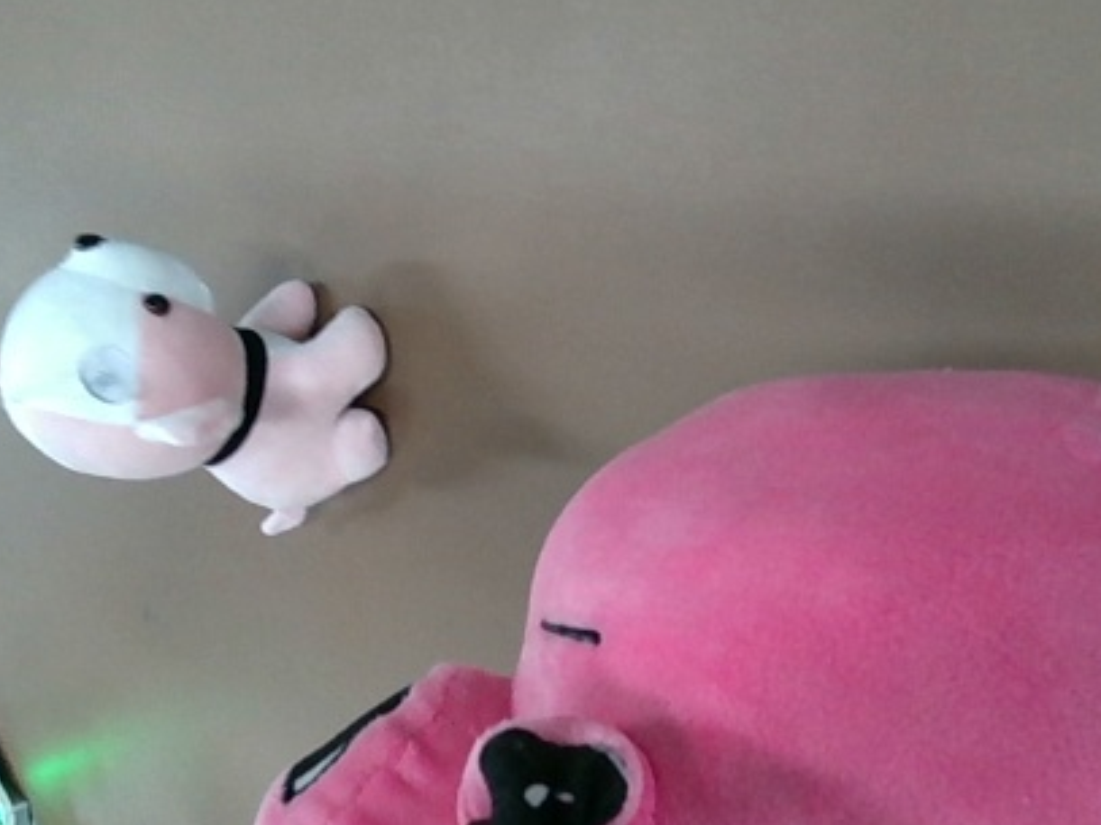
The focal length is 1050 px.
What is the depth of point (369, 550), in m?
0.61
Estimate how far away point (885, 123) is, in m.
0.37
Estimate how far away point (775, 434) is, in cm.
20.3
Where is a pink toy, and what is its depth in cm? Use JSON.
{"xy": [123, 371], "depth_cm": 45.3}
